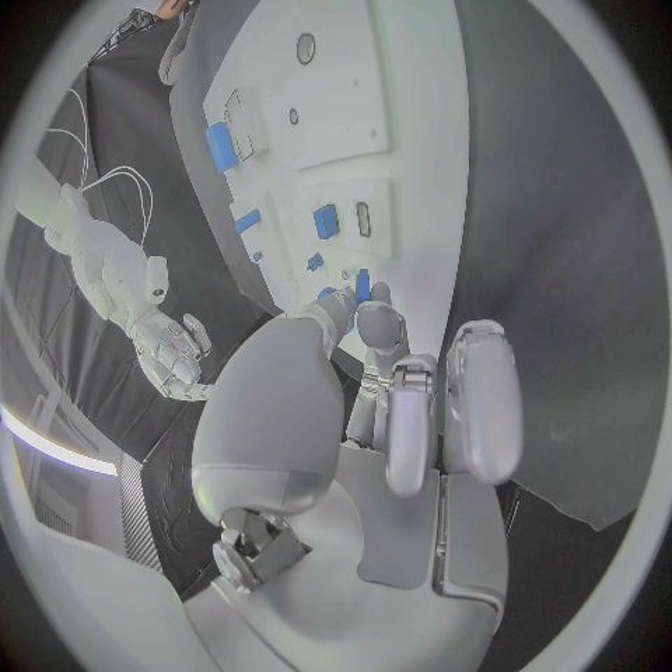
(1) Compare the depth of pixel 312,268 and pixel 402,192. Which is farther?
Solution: pixel 312,268
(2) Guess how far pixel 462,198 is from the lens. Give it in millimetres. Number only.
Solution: 90
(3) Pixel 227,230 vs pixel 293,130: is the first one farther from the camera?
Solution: yes
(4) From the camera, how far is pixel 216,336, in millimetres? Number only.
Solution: 1212
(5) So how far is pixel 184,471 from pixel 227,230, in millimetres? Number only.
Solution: 1002
